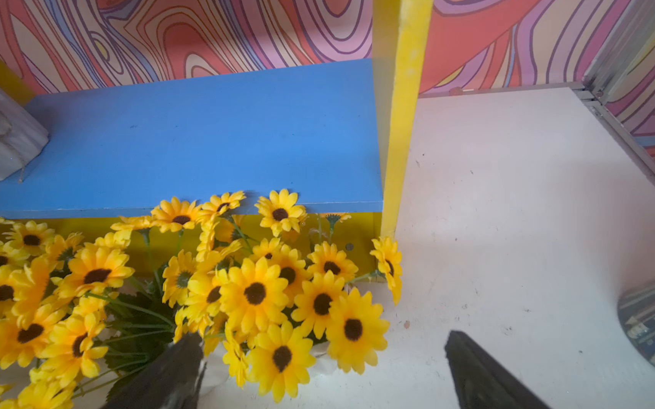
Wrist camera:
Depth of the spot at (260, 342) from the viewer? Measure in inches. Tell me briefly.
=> The spot at (260, 342) lies at roughly 6.3in from the camera.
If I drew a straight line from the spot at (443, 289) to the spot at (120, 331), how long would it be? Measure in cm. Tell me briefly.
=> Taking depth into account, the spot at (443, 289) and the spot at (120, 331) are 30.2cm apart.
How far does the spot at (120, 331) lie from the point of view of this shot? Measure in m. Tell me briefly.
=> The estimated depth of the spot at (120, 331) from the camera is 0.201m.
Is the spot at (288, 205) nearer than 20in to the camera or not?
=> yes
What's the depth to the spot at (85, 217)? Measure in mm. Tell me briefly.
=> The spot at (85, 217) sits 232mm from the camera.
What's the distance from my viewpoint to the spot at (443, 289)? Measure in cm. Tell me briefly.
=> The spot at (443, 289) lies at roughly 28.6cm from the camera.
